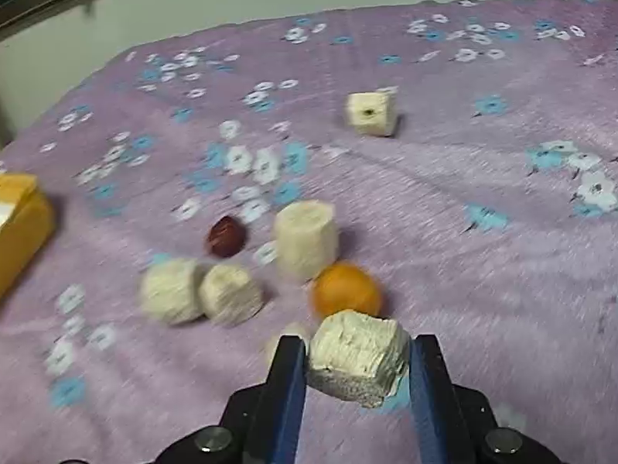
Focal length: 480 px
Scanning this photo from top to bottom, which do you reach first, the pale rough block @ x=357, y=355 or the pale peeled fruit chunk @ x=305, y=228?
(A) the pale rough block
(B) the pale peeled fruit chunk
B
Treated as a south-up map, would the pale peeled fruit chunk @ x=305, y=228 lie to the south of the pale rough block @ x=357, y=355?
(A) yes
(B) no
A
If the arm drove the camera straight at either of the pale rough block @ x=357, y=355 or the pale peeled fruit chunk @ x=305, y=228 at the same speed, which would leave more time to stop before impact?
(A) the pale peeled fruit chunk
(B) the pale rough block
A
